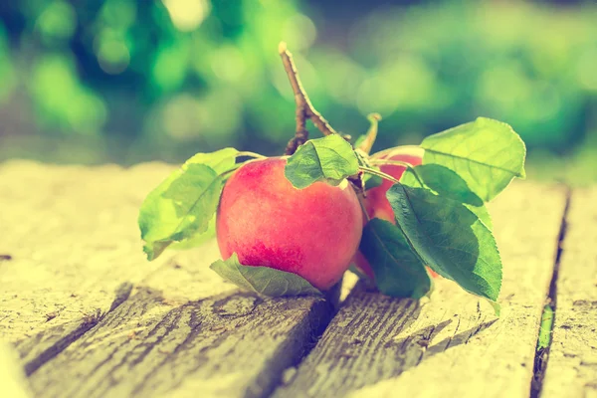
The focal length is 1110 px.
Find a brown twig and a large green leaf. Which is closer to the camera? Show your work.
Brown twig: pixel (300, 104), depth ≈ 57.1 cm
Large green leaf: pixel (449, 239), depth ≈ 51.5 cm
Compare the depths: 51.5 < 57.1
Closer: large green leaf
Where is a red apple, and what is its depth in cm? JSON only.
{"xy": [289, 223], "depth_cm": 52.5}
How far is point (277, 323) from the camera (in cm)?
50.2
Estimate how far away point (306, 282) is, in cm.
52.7
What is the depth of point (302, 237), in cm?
52.5
